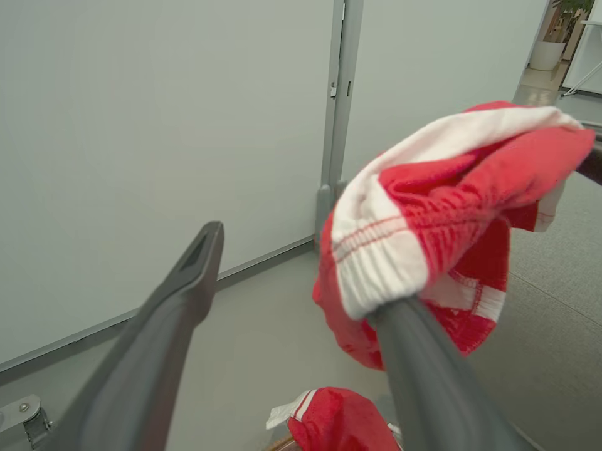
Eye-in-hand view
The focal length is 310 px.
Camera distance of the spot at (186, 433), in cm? 53.3 cm.
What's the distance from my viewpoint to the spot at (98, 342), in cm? 66.0 cm.
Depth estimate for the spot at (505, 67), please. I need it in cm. 113.0 cm.
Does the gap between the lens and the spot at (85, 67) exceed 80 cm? Nope.
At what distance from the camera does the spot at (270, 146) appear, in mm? 672 mm.
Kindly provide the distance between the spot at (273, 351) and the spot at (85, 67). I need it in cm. 62.9 cm.
